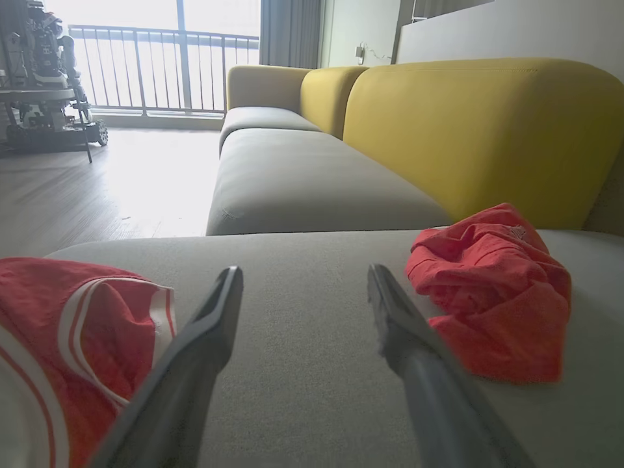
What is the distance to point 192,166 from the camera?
1979mm

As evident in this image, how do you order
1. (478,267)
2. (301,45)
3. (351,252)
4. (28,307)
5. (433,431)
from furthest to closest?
(301,45), (351,252), (478,267), (28,307), (433,431)

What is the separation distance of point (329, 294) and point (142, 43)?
10.937 ft

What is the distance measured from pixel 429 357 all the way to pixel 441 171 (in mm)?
839

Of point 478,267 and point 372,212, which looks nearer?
point 478,267

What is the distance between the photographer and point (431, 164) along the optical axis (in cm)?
86.1

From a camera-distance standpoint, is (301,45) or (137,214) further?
(301,45)

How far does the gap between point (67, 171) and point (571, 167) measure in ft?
7.395

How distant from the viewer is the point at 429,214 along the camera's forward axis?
77.2cm

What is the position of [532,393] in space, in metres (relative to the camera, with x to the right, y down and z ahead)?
(0.176, 0.128, 0.256)

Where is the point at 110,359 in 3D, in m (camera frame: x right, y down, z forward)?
(-0.145, 0.091, 0.222)

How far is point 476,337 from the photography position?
268 millimetres

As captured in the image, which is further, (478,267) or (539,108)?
(539,108)

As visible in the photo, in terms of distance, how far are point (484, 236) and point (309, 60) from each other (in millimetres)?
3070

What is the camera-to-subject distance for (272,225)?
66.6 centimetres

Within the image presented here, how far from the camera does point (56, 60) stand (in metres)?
1.892

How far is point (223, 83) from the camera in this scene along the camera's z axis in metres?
2.993

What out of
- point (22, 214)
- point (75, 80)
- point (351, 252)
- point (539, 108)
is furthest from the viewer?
point (75, 80)

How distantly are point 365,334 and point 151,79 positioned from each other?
3366mm

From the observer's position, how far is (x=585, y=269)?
44.3cm

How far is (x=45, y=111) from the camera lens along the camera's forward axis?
203.2 cm

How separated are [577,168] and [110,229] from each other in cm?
146.6

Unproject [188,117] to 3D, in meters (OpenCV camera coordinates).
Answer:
(-1.205, -1.135, 2.988)
